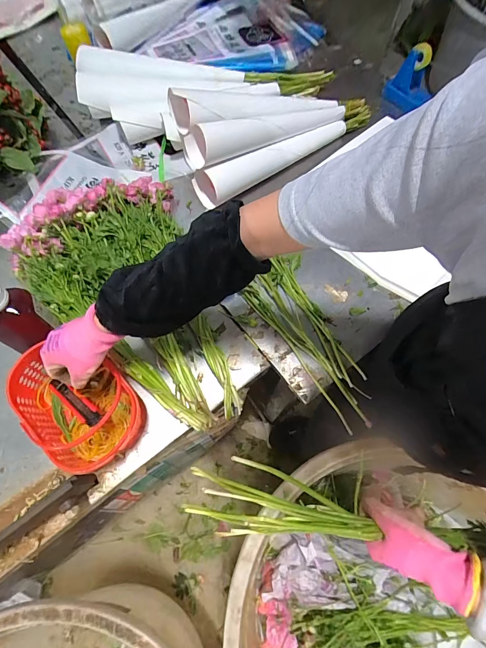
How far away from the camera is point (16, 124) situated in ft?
2.452

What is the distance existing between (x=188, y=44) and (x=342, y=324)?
994 mm

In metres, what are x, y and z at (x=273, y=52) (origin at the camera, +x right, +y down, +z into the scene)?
(0.090, -0.783, 0.950)

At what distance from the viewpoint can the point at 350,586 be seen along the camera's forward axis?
32.76 inches

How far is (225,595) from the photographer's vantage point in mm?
1077

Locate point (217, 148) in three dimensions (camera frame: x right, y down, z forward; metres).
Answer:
(-0.052, -0.351, 0.661)

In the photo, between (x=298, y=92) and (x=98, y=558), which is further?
(x=98, y=558)

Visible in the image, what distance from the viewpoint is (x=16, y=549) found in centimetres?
47.9

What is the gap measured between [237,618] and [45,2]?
1731 millimetres

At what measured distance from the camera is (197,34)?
1.003 meters

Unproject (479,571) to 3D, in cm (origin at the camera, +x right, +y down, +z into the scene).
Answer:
(23.3, 24.4, 32.8)

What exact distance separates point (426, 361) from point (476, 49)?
2.566 metres

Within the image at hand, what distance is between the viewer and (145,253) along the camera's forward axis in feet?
2.026

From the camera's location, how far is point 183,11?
39.77 inches

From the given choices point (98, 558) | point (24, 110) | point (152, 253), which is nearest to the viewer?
point (152, 253)

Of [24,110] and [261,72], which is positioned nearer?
[24,110]

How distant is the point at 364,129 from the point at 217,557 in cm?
137.8

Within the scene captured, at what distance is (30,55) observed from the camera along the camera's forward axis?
1023mm

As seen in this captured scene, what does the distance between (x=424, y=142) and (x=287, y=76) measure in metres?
0.878

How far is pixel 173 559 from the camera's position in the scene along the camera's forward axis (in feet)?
3.662

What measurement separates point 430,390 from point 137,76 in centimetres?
96.3

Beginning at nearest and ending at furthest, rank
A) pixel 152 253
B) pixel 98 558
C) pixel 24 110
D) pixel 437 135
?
1. pixel 437 135
2. pixel 152 253
3. pixel 24 110
4. pixel 98 558
